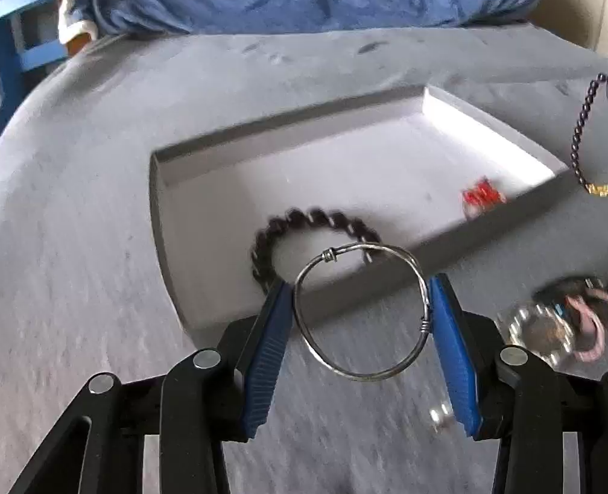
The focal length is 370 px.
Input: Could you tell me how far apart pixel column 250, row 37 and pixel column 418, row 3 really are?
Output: around 0.457 metres
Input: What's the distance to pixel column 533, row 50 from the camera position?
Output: around 0.616 metres
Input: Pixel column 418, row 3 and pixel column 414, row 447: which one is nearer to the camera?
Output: pixel column 414, row 447
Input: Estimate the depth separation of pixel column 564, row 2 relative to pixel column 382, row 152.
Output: around 0.756 metres
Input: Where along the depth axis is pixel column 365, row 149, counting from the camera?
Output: around 0.330 metres
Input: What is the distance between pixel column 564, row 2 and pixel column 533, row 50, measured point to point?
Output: around 1.024 metres
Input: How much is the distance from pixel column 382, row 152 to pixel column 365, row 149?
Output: around 0.017 metres
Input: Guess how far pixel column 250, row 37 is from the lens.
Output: around 0.757 metres
